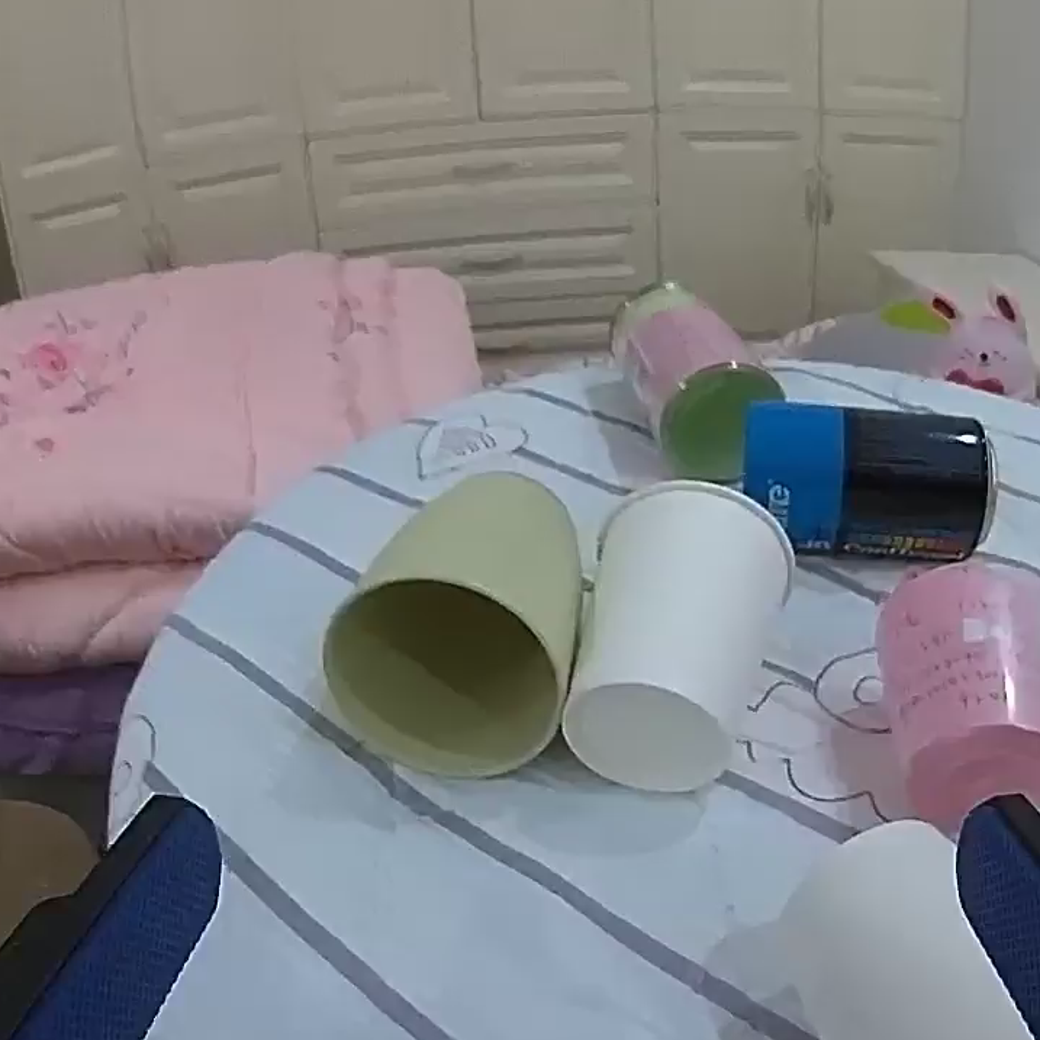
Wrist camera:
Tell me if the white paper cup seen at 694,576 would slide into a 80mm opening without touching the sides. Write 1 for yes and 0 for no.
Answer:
1
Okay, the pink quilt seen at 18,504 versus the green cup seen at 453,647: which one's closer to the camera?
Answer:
green cup
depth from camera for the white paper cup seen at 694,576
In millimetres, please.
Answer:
280
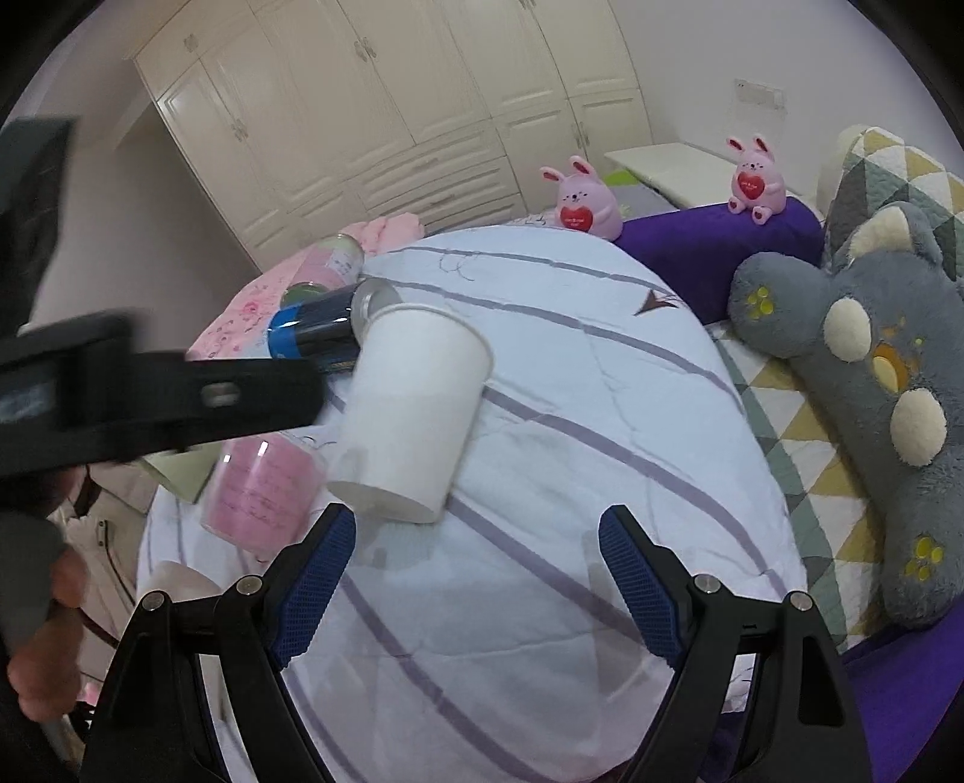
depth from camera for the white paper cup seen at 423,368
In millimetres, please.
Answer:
159
